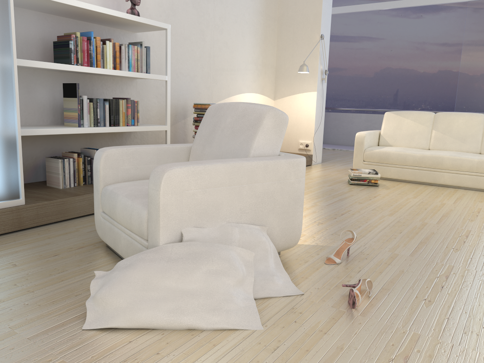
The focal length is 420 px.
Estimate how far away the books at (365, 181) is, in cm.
486.6
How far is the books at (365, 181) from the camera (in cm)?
485.6
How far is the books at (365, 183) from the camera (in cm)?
486.8
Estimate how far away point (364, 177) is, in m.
4.844
